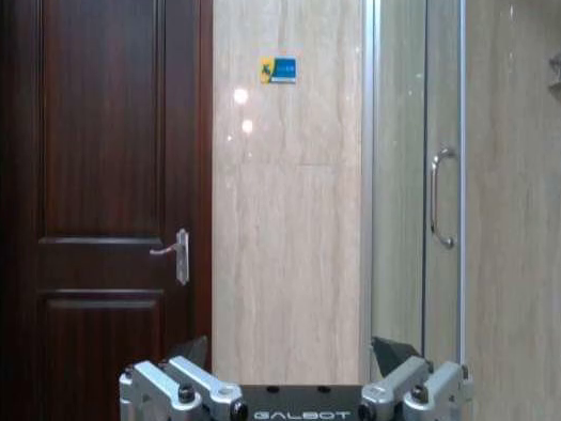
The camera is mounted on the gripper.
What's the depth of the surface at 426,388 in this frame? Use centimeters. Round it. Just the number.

14

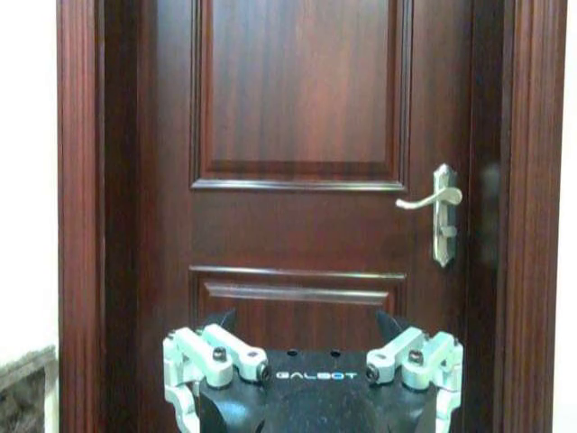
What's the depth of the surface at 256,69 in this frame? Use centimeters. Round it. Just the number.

59

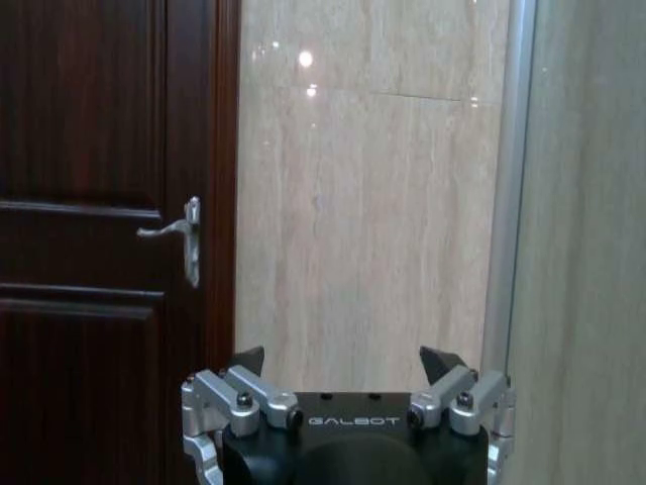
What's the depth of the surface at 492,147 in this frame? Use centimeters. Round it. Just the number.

61

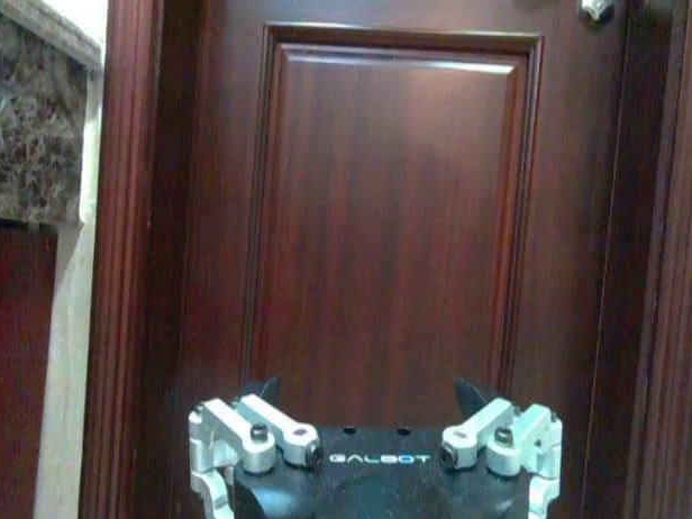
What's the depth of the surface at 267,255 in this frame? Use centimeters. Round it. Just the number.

60

